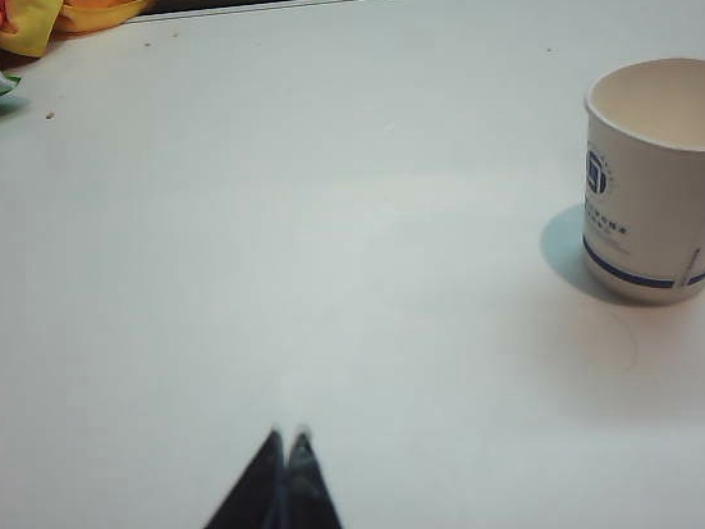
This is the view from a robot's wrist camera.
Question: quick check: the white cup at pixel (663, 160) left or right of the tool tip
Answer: To center on the white cup at pixel (663, 160), the arm must translate right.

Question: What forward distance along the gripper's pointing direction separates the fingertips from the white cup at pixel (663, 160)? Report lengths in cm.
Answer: Measured along the approach axis, the fingertips are short of the white cup at pixel (663, 160) by 12.4 cm.

